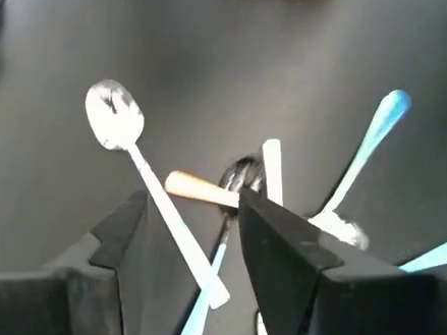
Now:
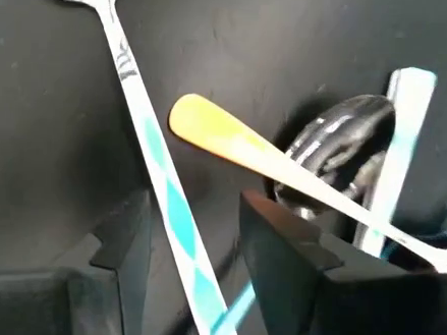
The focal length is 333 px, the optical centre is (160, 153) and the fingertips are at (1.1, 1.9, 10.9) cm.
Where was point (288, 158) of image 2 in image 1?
[227, 191]
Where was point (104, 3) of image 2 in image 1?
[130, 144]
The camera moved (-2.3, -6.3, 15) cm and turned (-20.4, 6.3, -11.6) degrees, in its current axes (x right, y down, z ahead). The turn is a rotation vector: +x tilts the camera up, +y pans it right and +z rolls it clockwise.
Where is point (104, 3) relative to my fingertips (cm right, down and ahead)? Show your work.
In image 1: (130, 144)
Lens distortion: small
Without the rotation = (130, 144) rotated by (20.4, -6.3, 11.6) degrees = (104, 8)
Shift in y = 8 - 3 = 5 px, too small to triangulate
Depth by eye ~ 10.9 cm
Right of the camera = (x - centre x) * depth / focal length = (104 - 160) * 10.9 / 333 = -1.8 cm
Down from the camera = (y - centre y) * depth / focal length = (3 - 153) * 10.9 / 333 = -4.9 cm
Offset = (right, down, depth) - fingertips = (-1.8, -4.9, 10.9) - (1.1, 1.9, 10.9) = (-2.9, -6.8, 0.0) cm
Between the fingers? no
